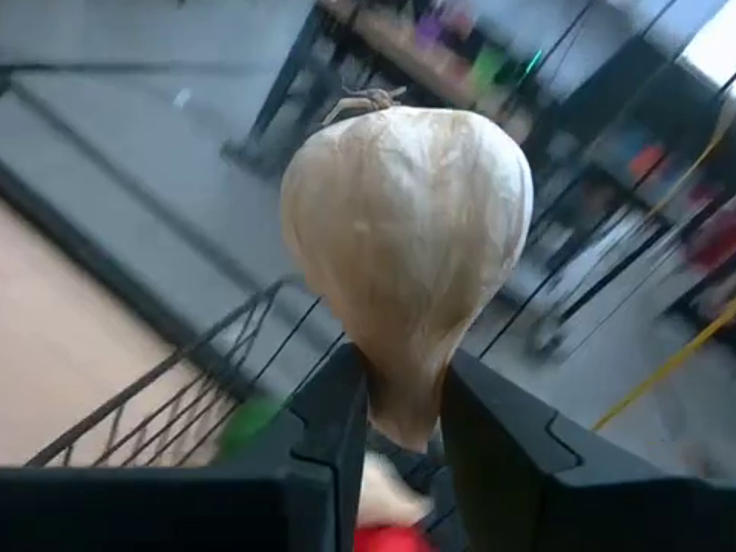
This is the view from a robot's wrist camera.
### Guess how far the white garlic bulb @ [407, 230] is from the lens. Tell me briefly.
89 mm from the camera.

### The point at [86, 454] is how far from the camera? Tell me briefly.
306 mm.

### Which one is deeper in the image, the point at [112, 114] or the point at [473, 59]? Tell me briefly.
The point at [473, 59].

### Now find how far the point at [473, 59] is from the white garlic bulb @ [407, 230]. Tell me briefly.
Roughly 3122 mm.

